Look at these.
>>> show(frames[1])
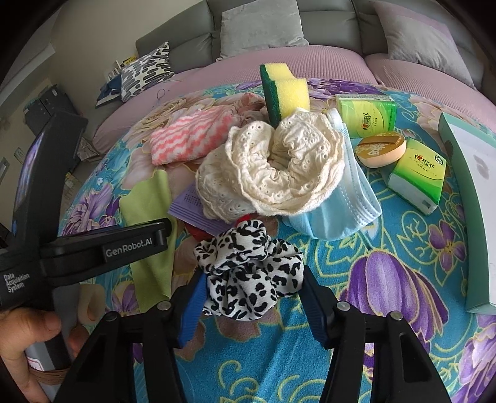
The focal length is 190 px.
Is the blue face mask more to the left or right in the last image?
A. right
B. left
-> A
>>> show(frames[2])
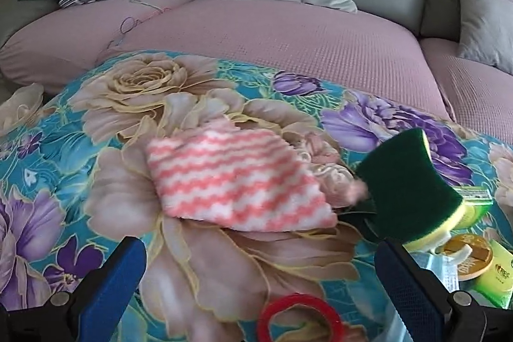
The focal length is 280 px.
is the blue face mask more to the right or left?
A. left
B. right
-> B
